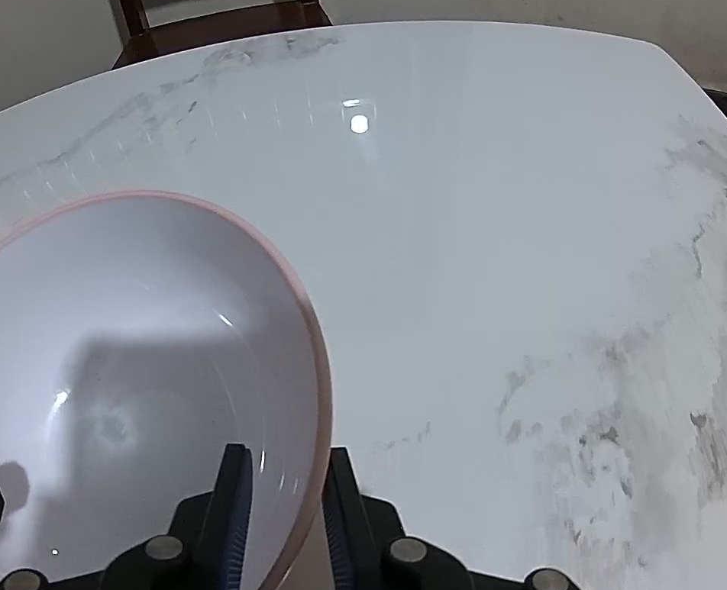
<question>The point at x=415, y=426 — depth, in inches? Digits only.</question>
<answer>7.2</answer>
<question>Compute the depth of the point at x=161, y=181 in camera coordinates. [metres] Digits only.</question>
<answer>0.259</answer>
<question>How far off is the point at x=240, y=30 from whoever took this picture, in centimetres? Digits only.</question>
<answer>68.3</answer>
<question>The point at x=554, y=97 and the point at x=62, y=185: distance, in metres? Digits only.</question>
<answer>0.353</answer>
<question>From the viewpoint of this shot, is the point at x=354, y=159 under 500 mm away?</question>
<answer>Yes.</answer>
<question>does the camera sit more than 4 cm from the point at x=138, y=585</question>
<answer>Yes.</answer>
